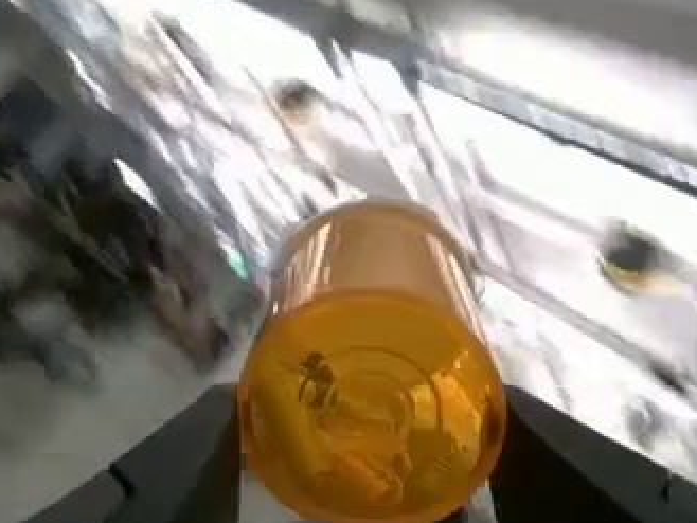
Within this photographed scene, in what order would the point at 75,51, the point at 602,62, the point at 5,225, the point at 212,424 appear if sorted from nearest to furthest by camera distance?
the point at 212,424 → the point at 602,62 → the point at 5,225 → the point at 75,51

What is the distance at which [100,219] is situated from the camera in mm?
4717

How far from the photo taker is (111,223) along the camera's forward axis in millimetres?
4753

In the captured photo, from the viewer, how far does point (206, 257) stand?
5.068 m

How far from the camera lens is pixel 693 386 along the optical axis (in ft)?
13.093

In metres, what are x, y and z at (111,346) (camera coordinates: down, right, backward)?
(0.573, -1.606, -4.514)

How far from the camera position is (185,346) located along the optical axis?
187.85 inches

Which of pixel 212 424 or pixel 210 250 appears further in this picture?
pixel 210 250

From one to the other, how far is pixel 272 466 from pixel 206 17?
5.091 metres

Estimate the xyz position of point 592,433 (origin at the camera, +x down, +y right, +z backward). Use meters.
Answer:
(0.022, 0.030, -0.087)

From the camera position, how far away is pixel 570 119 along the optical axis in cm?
363.4

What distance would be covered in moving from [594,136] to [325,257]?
3.741 meters

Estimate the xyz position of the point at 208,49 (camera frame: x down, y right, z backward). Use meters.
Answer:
(-1.461, -0.976, -4.768)

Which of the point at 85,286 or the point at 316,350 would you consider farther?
the point at 85,286

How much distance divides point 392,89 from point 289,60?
30.38 inches

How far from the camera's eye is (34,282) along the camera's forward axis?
4375mm

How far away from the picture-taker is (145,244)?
15.847 feet

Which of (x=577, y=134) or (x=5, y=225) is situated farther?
(x=5, y=225)

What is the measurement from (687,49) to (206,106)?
308.7 cm

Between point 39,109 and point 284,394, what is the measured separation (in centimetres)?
521.8

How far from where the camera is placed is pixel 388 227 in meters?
0.118

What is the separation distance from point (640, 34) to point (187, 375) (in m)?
3.391

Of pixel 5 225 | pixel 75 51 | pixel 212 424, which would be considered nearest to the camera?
pixel 212 424
